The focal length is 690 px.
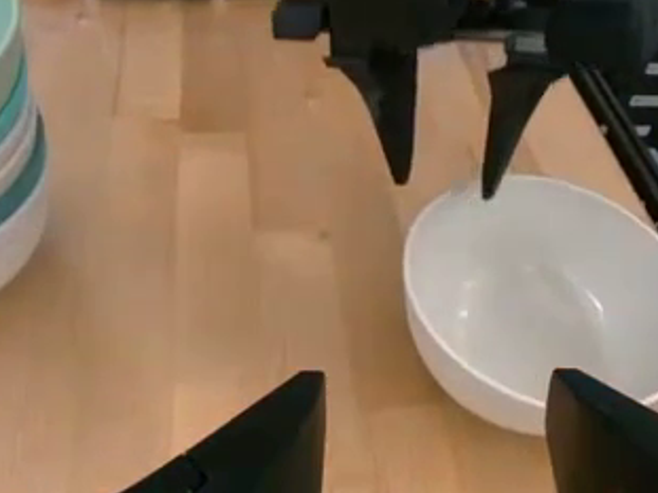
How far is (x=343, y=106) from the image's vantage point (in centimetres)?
53.4

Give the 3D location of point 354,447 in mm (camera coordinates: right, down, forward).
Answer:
(13, 102, 341)

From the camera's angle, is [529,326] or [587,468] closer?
[587,468]

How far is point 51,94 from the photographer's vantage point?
0.51m

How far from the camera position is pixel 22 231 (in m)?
0.33

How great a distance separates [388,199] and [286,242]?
0.08 metres

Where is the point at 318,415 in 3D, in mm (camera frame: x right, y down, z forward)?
(-1, 23, 94)

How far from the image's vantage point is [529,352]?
36.7cm

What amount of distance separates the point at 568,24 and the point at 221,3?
396 mm

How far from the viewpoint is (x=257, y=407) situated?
88 millimetres

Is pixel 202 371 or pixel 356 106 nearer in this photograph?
pixel 202 371

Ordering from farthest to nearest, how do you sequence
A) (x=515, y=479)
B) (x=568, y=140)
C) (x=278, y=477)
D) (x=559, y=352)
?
(x=568, y=140), (x=559, y=352), (x=515, y=479), (x=278, y=477)

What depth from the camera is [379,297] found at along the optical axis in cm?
40.9

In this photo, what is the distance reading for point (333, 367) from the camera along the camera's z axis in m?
0.37

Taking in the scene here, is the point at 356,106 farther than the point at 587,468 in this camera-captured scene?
Yes

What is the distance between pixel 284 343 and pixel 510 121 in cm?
16.9

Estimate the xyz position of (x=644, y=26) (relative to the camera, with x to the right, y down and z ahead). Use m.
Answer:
(0.133, -0.093, 0.284)

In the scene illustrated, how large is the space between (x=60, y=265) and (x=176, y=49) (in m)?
0.23

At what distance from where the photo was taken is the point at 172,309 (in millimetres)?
390

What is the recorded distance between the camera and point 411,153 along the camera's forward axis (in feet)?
1.26

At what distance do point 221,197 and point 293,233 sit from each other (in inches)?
2.19

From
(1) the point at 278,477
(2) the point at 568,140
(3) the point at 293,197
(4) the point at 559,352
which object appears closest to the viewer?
(1) the point at 278,477
